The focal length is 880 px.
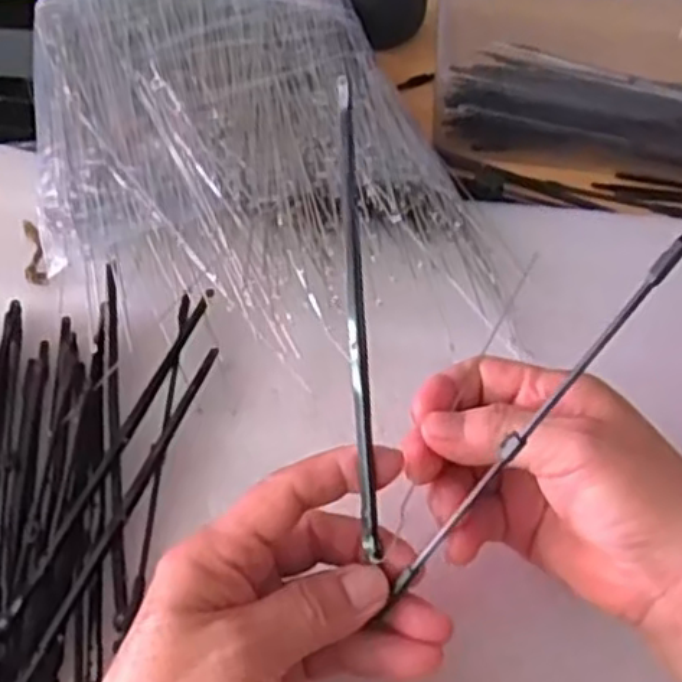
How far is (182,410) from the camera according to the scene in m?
0.40

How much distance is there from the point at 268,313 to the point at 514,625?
0.18 metres

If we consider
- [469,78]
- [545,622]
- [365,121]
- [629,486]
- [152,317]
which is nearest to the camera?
[629,486]

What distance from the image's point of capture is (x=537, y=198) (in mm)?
510

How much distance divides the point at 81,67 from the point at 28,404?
0.678 ft

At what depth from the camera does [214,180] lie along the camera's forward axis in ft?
1.48

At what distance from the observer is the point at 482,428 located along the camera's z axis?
0.32 meters

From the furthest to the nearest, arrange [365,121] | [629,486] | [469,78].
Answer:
[469,78] > [365,121] > [629,486]

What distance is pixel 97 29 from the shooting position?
1.678ft

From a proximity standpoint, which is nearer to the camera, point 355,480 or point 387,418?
point 355,480

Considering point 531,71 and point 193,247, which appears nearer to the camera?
point 193,247

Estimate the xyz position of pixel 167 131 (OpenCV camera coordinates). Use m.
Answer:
(-0.092, -0.111, 0.467)

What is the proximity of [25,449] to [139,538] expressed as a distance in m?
0.07

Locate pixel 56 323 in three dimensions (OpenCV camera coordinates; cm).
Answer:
(-13.8, -0.9, 43.0)

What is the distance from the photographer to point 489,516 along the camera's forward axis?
13.56 inches

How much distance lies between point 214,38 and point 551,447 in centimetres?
33.0

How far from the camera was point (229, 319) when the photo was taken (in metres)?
0.42

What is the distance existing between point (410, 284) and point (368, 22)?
0.814ft

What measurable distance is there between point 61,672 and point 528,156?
1.247 ft

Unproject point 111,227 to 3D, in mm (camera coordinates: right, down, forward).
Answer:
(-115, -57, 440)

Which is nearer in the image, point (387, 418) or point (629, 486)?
point (629, 486)

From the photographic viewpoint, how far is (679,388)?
0.43 m

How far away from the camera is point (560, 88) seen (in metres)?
0.54
